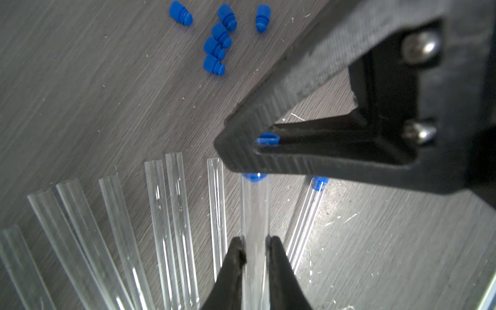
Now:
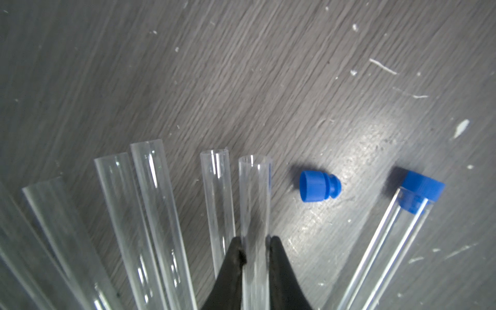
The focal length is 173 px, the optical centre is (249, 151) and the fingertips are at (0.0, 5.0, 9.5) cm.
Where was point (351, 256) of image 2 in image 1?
[291, 223]
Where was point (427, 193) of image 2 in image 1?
[321, 178]
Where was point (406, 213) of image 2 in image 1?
[315, 191]
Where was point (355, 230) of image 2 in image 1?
[292, 206]
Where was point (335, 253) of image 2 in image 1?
[282, 221]
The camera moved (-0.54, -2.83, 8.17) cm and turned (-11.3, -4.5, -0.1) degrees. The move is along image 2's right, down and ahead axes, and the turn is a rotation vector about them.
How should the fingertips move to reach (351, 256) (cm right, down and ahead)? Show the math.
In image 1: (291, 223)
Lens distortion: small
With the camera's turn undone = (291, 223) rotated by (11.3, 4.5, 0.1) degrees = (303, 187)
Parallax in y = 187 - 256 = -69 px
Pixels from centre = 187 - 151 = 36 px
Depth = (focal length × move down - pixels from centre × move ahead) / parallax = (173 × (-2.83) - 36 × 8.17) / (-69) = (-489.59 - 294.12) / (-69) = -783.71 / (-69) = 11.4 cm
Right of the camera ≈ 6.7 cm
Down from the camera ≈ 6.5 cm
From the fingertips = (right, down, depth) - fingertips = (6.7, 6.5, 11.4) - (0.0, 5.0, 9.5) = (6.7, 1.5, 1.9) cm
Is that point where the fingertips would close? no
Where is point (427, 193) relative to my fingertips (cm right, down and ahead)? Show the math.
In image 1: (321, 178)
Lens distortion: small
With the camera's turn undone = (321, 178) rotated by (11.3, 4.5, 0.1) degrees = (337, 144)
Parallax in x = 337 - 427 = -90 px
Pixels from centre = 337 - 249 = 88 px
Depth = (focal length × move right - pixels from centre × move ahead) / parallax = (173 × (-0.54) - 88 × 8.17) / (-90) = (-93.42 - 718.96) / (-90) = -812.38 / (-90) = 9.0 cm
Right of the camera = (x - centre x) × depth / focal length = (427 - 249) × 9.0 / 173 = 9.3 cm
Down from the camera = (y - centre y) × depth / focal length = (193 - 151) × 9.0 / 173 = 2.2 cm
From the fingertips = (right, down, depth) - fingertips = (9.3, 2.2, 9.0) - (0.0, 5.0, 9.5) = (9.3, -2.8, -0.5) cm
Is that point where the fingertips would close? no
